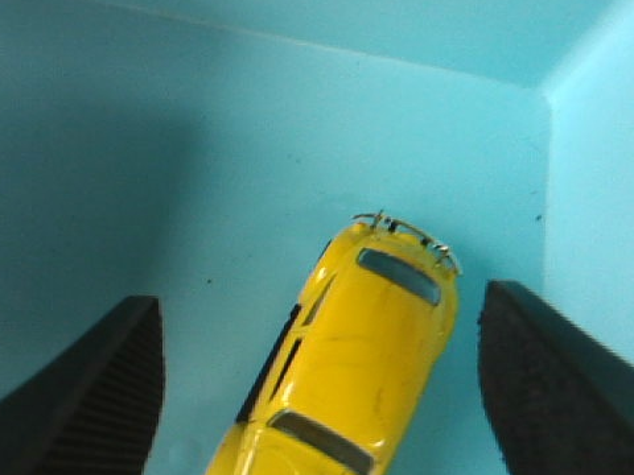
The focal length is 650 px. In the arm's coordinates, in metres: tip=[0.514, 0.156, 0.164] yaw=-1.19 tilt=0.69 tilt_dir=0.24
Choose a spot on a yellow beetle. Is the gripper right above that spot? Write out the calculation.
Yellow beetle: pixel (358, 367)
Spot straight below the gripper: (297, 365)
Offset right in the picture ≈ 0.017 m
Offset up in the picture ≈ 0.000 m
Picture right, in the arm's axes = (cos(yaw), sin(yaw)) = (cos(-1.19), sin(-1.19)) = (0.372, -0.928)
Picture up, in the arm's axes = (-sin(yaw), cos(yaw)) = (0.928, 0.372)
Move = offset right × picture right + offset up × picture up = 0.017 × (0.372, -0.928) + 0.000 × (0.928, 0.372) = (0.006, -0.016) m
New position = tip + move = (0.514, 0.156) + (0.006, -0.016) = (0.520, 0.140) m
Distance to move = √(0.006² + (-0.016)²) = 0.017 m
Lined up (within 0.02 m)? 0.017 < 0.02, so yes
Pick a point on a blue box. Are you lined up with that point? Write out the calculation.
Blue box: pixel (221, 115)
Spot straight below the gripper: (297, 365)
Offset right in the picture ≈ -0.029 m
Offset up in the picture ≈ 0.087 m
Picture right, in the arm's axes = (cos(yaw), sin(yaw)) = (cos(-1.19), sin(-1.19)) = (0.372, -0.928)
Picture up, in the arm's axes = (-sin(yaw), cos(yaw)) = (0.928, 0.372)
Move = offset right × picture right + offset up × picture up = -0.029 × (0.372, -0.928) + 0.087 × (0.928, 0.372) = (0.070, 0.059) m
New position = tip + move = (0.514, 0.156) + (0.070, 0.059) = (0.584, 0.215) m
Distance to move = √(0.070² + 0.059²) = 0.092 m
Lined up (within 0.02 m)? 0.092 ≥ 0.02, so no
